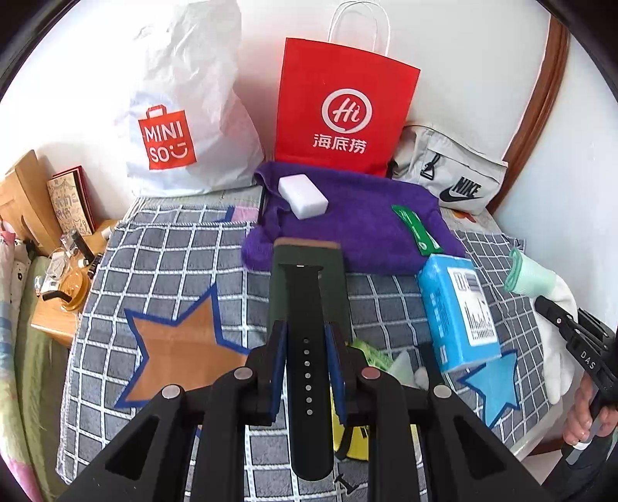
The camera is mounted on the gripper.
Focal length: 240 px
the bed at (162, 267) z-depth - 28 cm
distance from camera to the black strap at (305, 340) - 11 cm
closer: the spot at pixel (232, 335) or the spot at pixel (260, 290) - the spot at pixel (232, 335)
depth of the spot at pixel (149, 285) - 26 cm
